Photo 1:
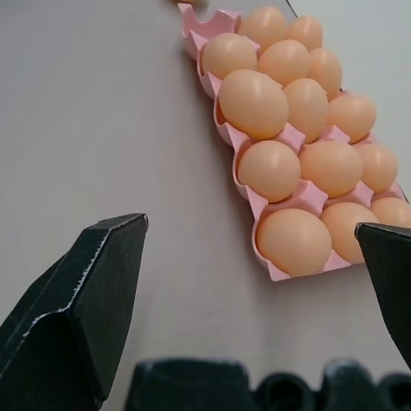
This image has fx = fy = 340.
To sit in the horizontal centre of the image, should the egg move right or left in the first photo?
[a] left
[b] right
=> a
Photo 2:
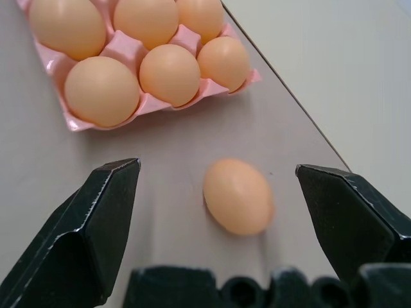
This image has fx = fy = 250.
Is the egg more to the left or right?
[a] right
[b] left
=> b
